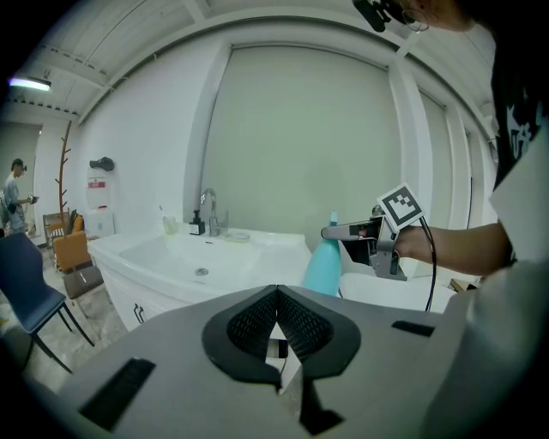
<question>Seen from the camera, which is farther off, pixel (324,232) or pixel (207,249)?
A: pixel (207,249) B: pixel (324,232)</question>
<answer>A: pixel (207,249)</answer>
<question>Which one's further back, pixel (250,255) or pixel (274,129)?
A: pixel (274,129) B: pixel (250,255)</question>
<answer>A: pixel (274,129)</answer>
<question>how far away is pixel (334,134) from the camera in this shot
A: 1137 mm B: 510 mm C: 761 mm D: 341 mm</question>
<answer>C: 761 mm</answer>
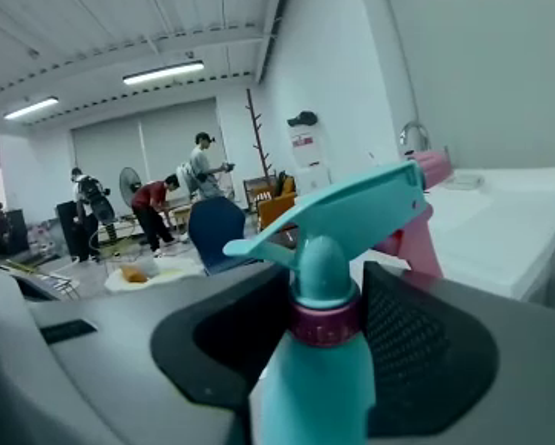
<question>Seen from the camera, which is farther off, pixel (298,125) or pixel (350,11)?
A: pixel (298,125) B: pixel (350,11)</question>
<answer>A: pixel (298,125)</answer>
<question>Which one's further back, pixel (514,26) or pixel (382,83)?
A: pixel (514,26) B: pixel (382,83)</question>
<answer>B: pixel (382,83)</answer>
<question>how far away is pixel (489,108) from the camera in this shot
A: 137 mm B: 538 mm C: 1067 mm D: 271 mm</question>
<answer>B: 538 mm</answer>
